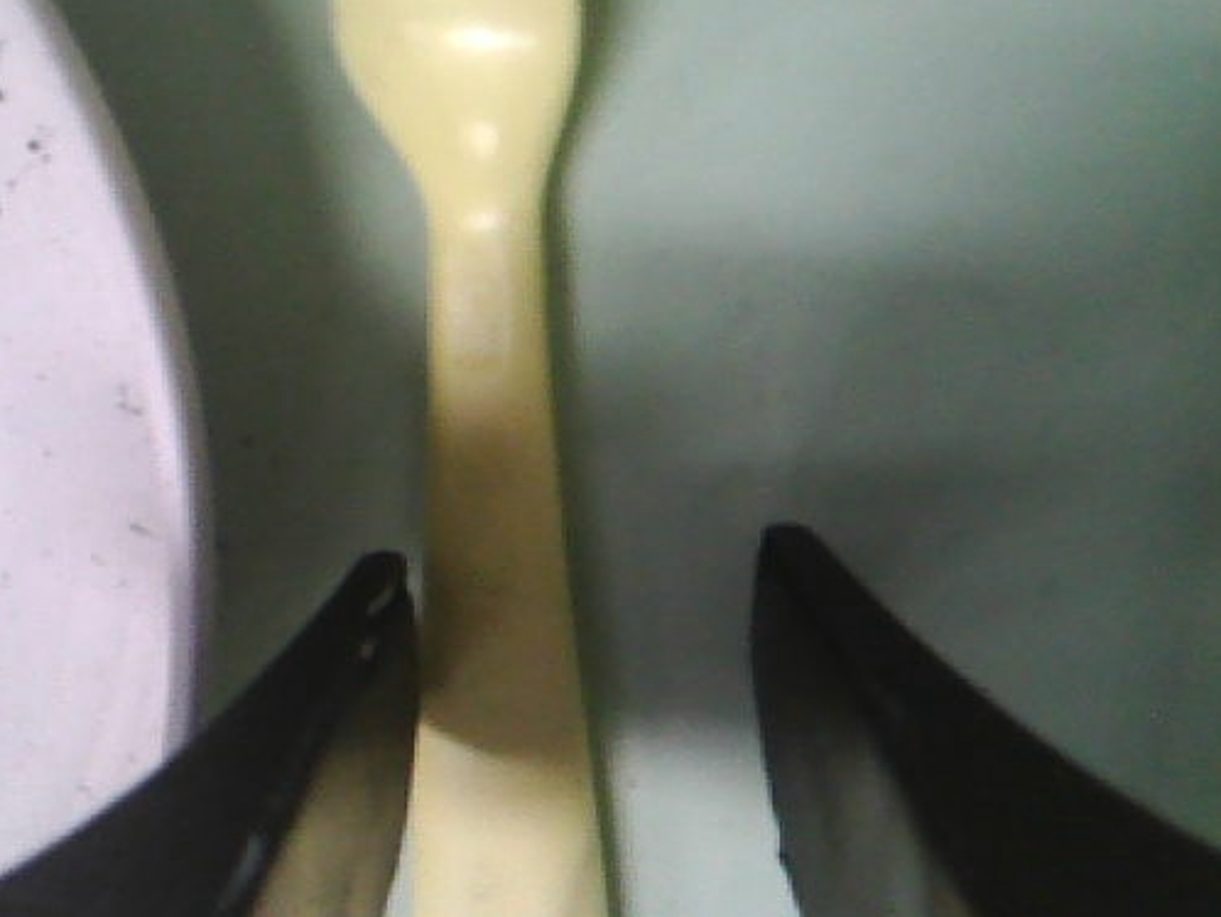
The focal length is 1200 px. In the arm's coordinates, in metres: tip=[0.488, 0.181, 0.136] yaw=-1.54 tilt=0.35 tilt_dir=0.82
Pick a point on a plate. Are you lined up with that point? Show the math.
Plate: at (1, 503)
Going straight down, the gripper lands at: (627, 596)
Error right in the image ≈ -0.067 m
Error up in the image ≈ 0.010 m
Image right, in the arm's axes = (cos(yaw), sin(yaw)) = (cos(-1.54), sin(-1.54)) = (0.031, -1.000)
Image up, in the arm's axes = (-sin(yaw), cos(yaw)) = (1.000, 0.031)
Move = error right · image right + error up · image up = -0.067 · (0.031, -1.000) + 0.010 · (1.000, 0.031) = (0.008, 0.067) m
New position = tip + move = (0.488, 0.181) + (0.008, 0.067) = (0.496, 0.248) m
Length of the move = √(0.008² + 0.067²) = 0.067 m
Lined up (within 0.02 m)? 0.067 ≥ 0.02, so no
